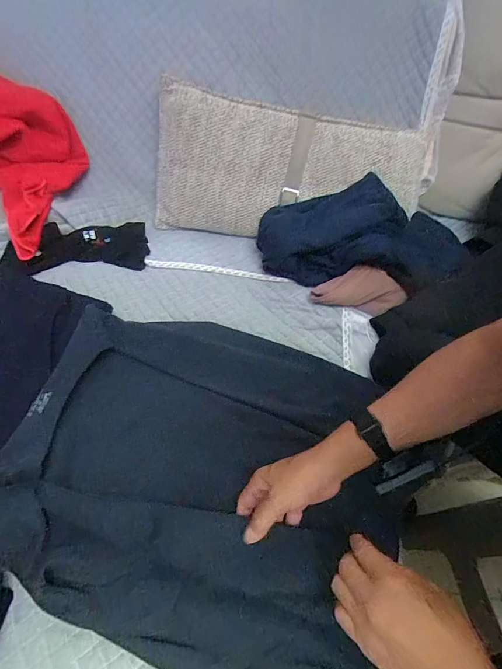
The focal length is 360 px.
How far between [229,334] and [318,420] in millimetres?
229

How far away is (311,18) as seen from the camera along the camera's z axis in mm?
792

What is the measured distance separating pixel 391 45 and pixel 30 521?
1103 mm

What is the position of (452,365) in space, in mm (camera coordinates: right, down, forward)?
(225, 35, 400)

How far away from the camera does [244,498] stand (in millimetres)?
454

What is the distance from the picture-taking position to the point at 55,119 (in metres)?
0.838

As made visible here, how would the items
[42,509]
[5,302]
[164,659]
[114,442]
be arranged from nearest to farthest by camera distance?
[164,659]
[42,509]
[114,442]
[5,302]

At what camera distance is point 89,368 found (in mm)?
585

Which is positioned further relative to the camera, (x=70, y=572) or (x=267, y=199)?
(x=267, y=199)

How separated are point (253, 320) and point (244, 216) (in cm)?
28.4

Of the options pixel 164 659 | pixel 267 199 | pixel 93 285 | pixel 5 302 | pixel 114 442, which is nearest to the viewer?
pixel 164 659

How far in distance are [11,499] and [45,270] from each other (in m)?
0.487

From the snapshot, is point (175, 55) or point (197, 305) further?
point (175, 55)

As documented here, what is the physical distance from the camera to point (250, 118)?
79.2 cm

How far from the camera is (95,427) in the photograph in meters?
0.538

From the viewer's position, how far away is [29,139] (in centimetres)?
83.2

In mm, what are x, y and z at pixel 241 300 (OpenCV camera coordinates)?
(-19, -72, 755)

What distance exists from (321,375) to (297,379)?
4.3 cm

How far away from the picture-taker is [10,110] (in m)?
0.801

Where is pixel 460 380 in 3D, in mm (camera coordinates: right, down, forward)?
(230, 50, 391)

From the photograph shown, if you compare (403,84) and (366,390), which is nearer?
(366,390)

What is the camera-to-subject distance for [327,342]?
67.1 cm

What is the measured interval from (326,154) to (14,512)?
853 millimetres
